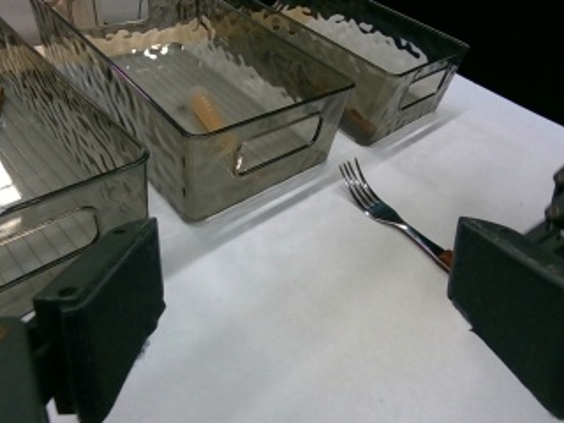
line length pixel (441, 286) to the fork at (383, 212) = 0.072 m
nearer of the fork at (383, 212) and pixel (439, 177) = the fork at (383, 212)
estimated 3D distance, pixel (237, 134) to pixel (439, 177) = 0.220 m
